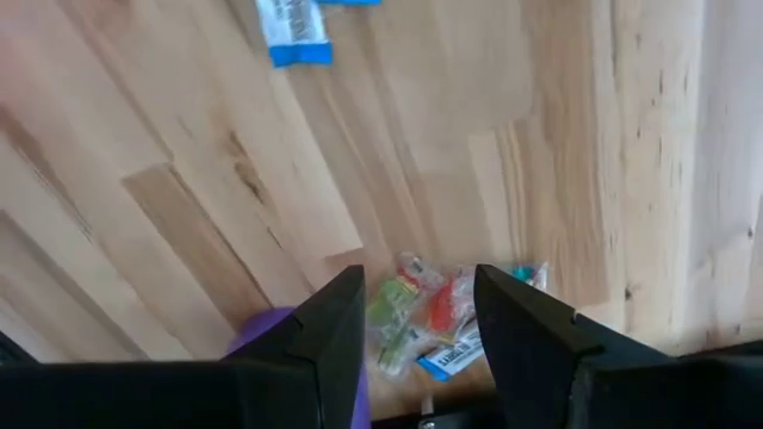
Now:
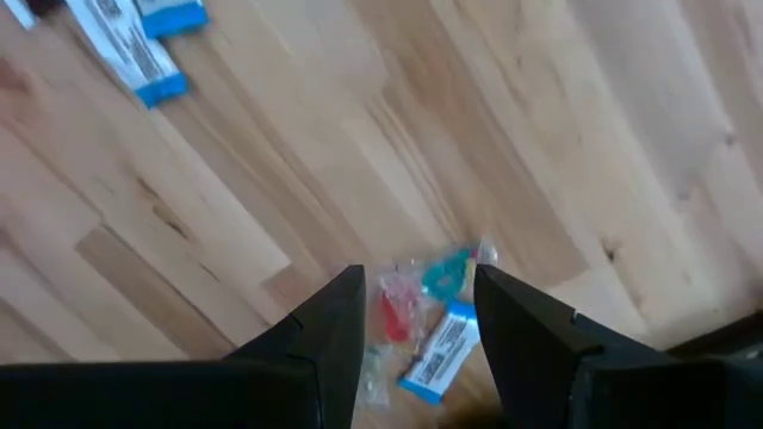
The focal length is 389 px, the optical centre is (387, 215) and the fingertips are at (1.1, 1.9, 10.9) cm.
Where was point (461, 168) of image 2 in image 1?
[551, 203]
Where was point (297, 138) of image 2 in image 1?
[418, 139]
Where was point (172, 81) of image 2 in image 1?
[317, 49]
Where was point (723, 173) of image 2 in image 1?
[733, 255]
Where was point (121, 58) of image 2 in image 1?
[273, 10]
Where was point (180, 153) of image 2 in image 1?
[290, 120]
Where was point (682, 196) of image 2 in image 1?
[698, 264]
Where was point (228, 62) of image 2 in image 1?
[381, 46]
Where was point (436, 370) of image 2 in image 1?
[458, 356]
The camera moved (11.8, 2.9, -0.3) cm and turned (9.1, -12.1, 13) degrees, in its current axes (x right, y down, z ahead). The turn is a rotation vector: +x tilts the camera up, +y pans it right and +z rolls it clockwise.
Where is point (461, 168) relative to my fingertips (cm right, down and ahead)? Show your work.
Match in image 1: (551, 203)
Lens distortion: small
With the camera's turn undone = (551, 203) rotated by (-9.1, 12.1, -13) degrees = (658, 216)
Parallax in x = 658 - 461 = 197 px
Pixels from centre = 658 - 387 = 271 px
Depth = (focal length * move right - pixels from centre * move ahead) / parallax = (389 * 11.8 - 271 * (-0.3)) / 197 = (4590.2 - (-81.3)) / 197 = 4671.5 / 197 = 23.7 cm
Right of the camera = (x - centre x) * depth / focal length = (461 - 387) * 23.7 / 389 = 4.5 cm
Down from the camera = (y - centre y) * depth / focal length = (168 - 215) * 23.7 / 389 = -2.9 cm
Offset = (right, down, depth) - fingertips = (4.5, -2.9, 23.7) - (1.1, 1.9, 10.9) = (3.4, -4.8, 12.8) cm
Would the fingertips close on that exact spot? no
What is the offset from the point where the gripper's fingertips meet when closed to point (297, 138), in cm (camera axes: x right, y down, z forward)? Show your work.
Match in image 1: (418, 139)
Lens distortion: small
With the camera's turn undone = (418, 139) rotated by (-9.1, 12.1, -13) degrees = (490, 185)
Parallax in x = 490 - 297 = 193 px
Pixels from centre = 490 - 387 = 103 px
Depth = (focal length * move right - pixels from centre * move ahead) / parallax = (389 * 11.8 - 103 * (-0.3)) / 193 = (4590.2 - (-30.9)) / 193 = 4621.1 / 193 = 23.9 cm
Right of the camera = (x - centre x) * depth / focal length = (297 - 387) * 23.9 / 389 = -5.5 cm
Down from the camera = (y - centre y) * depth / focal length = (138 - 215) * 23.9 / 389 = -4.7 cm
Offset = (right, down, depth) - fingertips = (-5.5, -4.7, 23.9) - (1.1, 1.9, 10.9) = (-6.6, -6.6, 13.0) cm
Would the fingertips close on that exact spot? no
